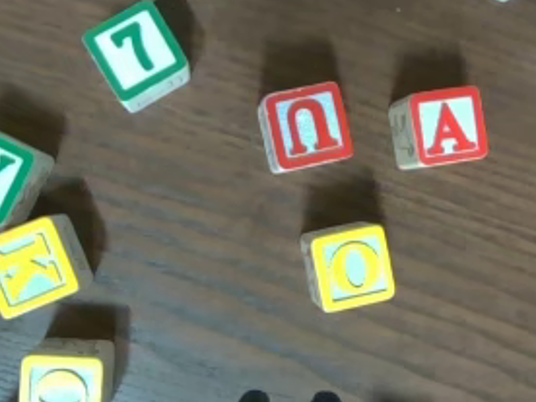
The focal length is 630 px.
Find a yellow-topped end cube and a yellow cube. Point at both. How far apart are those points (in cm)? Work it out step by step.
Yellow-topped end cube: pixel (67, 368), depth ≈ 23.4 cm
Yellow cube: pixel (346, 255), depth ≈ 24.6 cm
Difference across the image ≈ 11.3 cm
Depth difference = 24.6 − 23.4 = 1.2 cm
Straight-line distance = √(difference across the image² + depth difference²) = √(11.3² + 1.2²) = 11.4 cm
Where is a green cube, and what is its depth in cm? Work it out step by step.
Location: (131, 41)
Opposite edges: (116, 18), (161, 95)
Size in pixels = √((161 − 116)² + (95 − 18)²) = 89 px
True size ≈ 3.3 cm
Depth = focal length × true size / size in pixels = 630 × 3.3 / 89 = 23.4 cm
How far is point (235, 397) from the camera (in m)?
0.27
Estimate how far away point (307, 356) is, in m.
0.28
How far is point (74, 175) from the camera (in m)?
0.26
